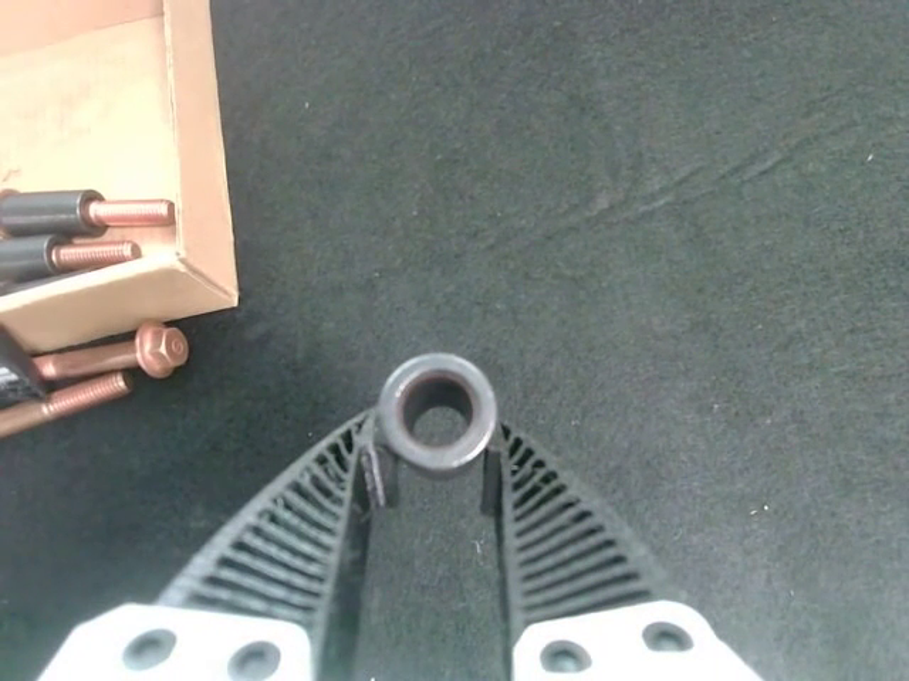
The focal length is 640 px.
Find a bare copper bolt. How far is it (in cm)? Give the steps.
Location: (159, 348)
Edges: (61, 352), (187, 349)
Apparent size = √((187 - 61)² + (352 - 349)²) = 126 px
Physical size ≈ 4.7 cm
Depth = focal length × physical size / apparent size = 640 × 4.7 / 126 = 23.9 cm
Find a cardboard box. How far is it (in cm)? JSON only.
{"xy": [108, 102], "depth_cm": 27.8}
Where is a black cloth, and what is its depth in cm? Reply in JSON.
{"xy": [632, 205], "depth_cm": 23.3}
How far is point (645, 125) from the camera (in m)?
0.240
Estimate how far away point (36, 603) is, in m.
0.224
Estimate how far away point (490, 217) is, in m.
0.239
